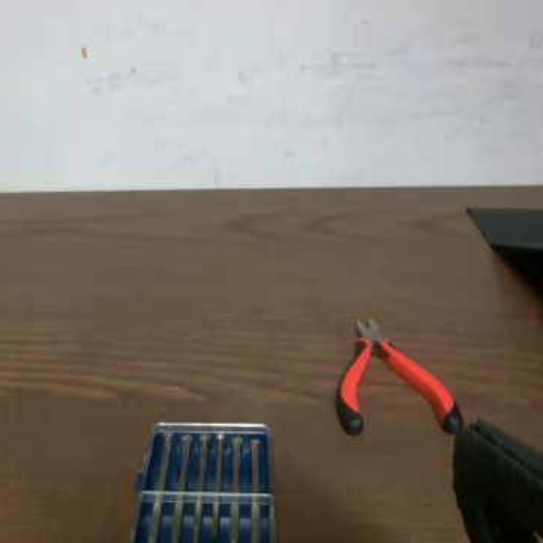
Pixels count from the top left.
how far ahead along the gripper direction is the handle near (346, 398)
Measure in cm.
Close to 16.7 centimeters.
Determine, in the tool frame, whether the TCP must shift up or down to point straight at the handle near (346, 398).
Go down.
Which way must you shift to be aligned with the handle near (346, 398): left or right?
I'd say right.
